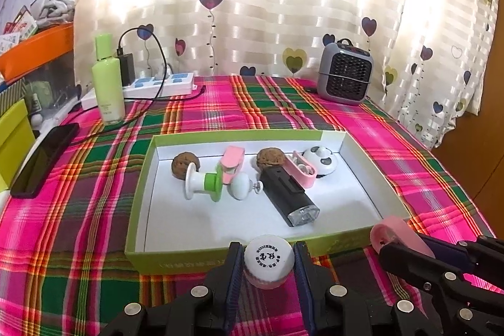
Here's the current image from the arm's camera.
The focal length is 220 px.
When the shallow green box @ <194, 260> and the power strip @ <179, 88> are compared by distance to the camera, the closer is the shallow green box.
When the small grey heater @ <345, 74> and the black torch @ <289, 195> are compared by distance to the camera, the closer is the black torch.
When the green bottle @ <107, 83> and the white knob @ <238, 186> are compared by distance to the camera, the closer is the white knob.
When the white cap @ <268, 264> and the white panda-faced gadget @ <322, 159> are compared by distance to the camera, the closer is the white cap.
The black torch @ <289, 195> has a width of 3.1 cm.
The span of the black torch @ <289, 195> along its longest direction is 6.9 cm.
